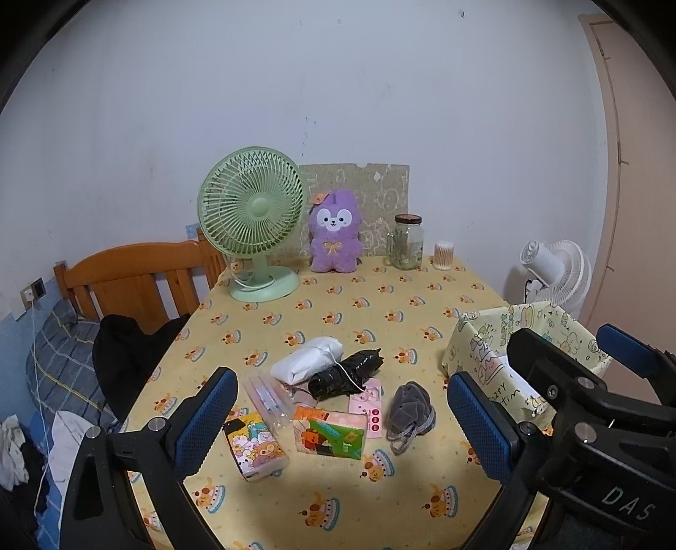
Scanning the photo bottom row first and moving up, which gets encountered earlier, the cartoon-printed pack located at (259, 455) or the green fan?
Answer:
the cartoon-printed pack
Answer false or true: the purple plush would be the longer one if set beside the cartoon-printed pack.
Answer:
true
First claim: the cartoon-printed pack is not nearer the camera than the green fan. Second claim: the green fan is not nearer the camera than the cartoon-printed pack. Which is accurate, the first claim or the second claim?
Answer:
the second claim
